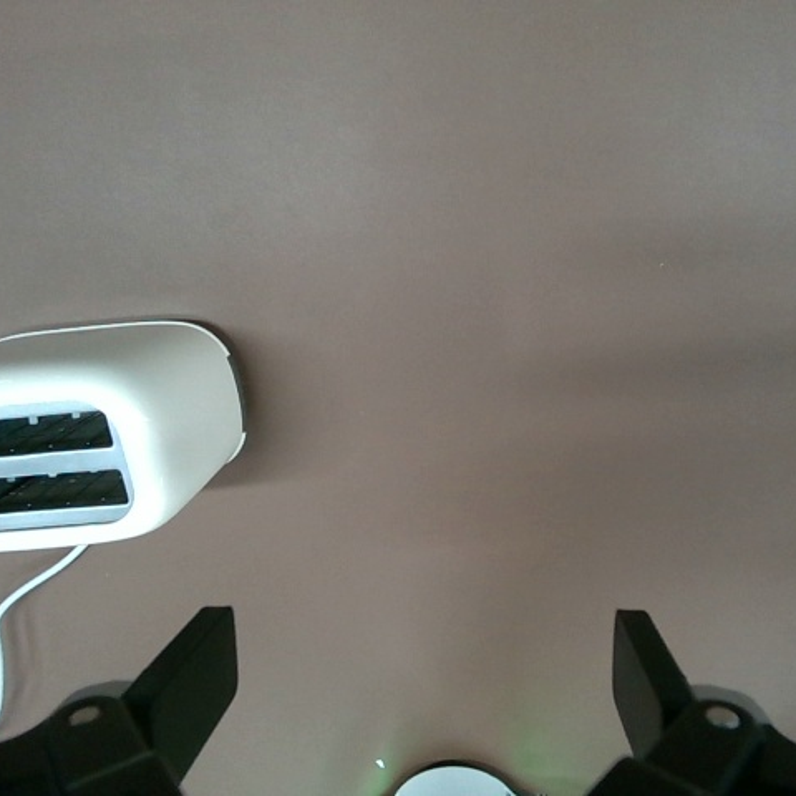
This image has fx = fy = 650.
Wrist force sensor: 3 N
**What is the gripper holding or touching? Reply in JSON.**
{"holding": null, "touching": null}

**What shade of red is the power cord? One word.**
White

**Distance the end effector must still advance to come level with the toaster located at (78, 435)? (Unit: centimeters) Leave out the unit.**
29.0

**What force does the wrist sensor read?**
3 N

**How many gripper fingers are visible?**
Two fingers

